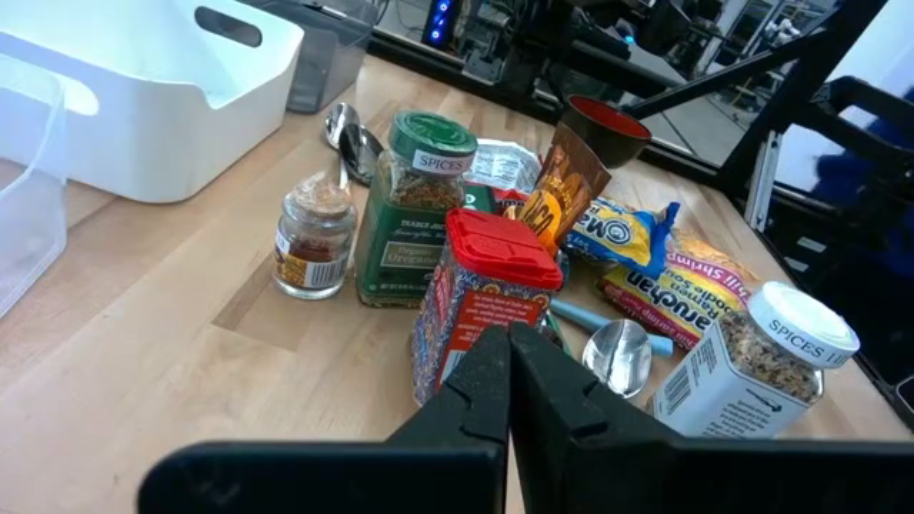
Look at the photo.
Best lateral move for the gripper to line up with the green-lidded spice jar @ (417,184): left.
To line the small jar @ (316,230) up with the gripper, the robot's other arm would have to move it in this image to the right.
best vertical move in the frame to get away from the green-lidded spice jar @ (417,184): down
